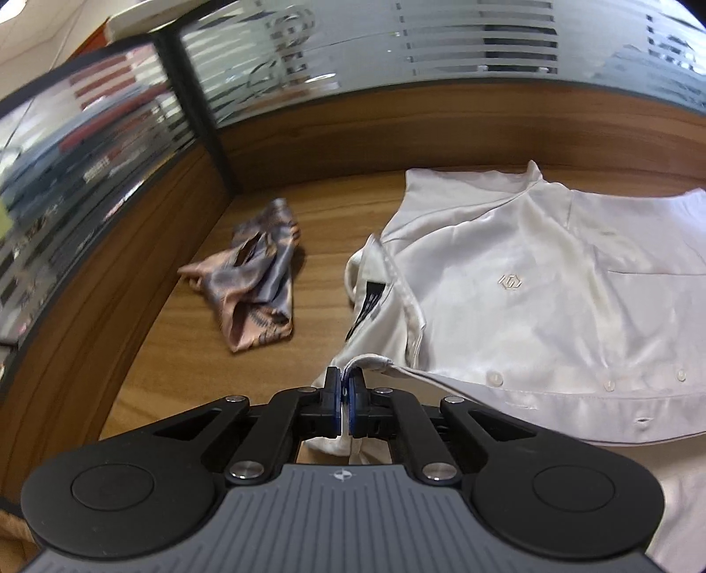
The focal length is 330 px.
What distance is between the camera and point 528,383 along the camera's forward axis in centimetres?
20.9

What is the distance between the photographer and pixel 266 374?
284 millimetres

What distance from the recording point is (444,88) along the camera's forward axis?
0.36 metres

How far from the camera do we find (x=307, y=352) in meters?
0.29

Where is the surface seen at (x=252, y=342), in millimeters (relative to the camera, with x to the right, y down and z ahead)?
(-90, 49, 306)

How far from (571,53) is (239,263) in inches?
20.14

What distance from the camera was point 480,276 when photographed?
291 mm

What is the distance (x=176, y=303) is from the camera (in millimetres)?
391

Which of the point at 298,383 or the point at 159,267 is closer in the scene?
the point at 298,383

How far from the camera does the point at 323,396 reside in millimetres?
103

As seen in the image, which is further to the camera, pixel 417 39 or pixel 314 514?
pixel 417 39

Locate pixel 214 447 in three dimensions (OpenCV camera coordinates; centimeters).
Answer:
(-3.1, 3.7, 6.7)

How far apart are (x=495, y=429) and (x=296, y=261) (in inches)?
12.99

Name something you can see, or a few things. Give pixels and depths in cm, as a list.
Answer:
- scarf (252, 282): 32.8 cm
- shirt (530, 282): 26.9 cm

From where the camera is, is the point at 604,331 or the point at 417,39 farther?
the point at 417,39

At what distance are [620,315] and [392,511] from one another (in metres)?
0.29

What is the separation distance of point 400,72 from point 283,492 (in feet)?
1.51

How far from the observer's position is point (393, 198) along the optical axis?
0.42 meters
